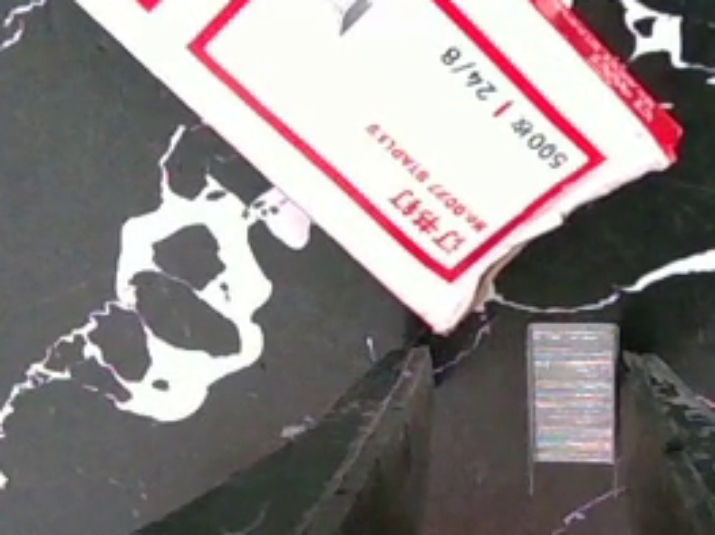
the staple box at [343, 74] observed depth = 12.2 cm
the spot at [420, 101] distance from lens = 12.1 cm
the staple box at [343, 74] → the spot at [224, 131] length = 1.7 cm
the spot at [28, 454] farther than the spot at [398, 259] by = 4.7 cm
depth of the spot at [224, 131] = 13.0 cm
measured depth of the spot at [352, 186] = 13.0 cm
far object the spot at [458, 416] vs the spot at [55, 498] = the spot at [55, 498]
